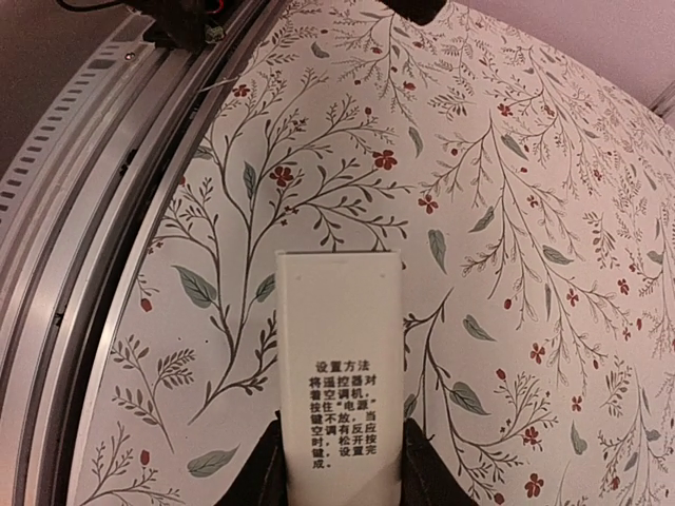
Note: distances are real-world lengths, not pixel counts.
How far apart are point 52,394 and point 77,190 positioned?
14.1 centimetres

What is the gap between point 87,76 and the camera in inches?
9.61

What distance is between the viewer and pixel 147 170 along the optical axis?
0.23 m

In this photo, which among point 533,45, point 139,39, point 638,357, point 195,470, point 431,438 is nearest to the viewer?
point 195,470

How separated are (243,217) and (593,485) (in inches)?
12.57

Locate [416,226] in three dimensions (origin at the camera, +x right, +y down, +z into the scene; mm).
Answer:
(52, -17, 240)

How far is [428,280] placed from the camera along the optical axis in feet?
0.74

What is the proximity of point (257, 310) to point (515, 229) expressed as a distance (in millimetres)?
198

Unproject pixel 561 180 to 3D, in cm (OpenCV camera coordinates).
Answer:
(21.1, -6.6, 29.3)

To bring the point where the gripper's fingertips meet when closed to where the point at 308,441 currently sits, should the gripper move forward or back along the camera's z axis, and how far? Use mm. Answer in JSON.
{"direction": "back", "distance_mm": 23}

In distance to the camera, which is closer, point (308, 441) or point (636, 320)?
point (308, 441)

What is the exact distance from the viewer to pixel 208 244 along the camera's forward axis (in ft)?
0.68

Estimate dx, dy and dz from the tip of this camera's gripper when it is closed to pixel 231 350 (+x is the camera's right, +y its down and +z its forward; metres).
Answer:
(-0.060, 0.002, 0.093)

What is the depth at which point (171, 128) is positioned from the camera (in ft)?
0.80

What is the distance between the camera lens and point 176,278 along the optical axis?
19.6 centimetres

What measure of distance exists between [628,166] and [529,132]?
171 mm

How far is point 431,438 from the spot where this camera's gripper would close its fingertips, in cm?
11.9

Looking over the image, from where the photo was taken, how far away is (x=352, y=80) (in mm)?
290

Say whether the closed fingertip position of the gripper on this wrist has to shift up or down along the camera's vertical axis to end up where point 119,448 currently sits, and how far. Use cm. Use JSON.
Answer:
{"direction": "down", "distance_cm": 5.6}

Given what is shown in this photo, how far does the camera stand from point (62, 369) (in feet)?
0.53

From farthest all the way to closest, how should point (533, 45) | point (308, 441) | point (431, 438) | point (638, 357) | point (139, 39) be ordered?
point (533, 45) > point (139, 39) > point (638, 357) > point (431, 438) > point (308, 441)

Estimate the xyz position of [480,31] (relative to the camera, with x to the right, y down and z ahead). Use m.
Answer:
(0.185, -0.287, 0.386)

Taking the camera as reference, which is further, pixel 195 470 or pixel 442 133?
pixel 442 133

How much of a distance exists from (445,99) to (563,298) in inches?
7.99

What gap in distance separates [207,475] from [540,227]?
0.960 feet

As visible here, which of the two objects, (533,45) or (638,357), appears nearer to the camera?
(638,357)

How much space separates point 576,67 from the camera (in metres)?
0.42
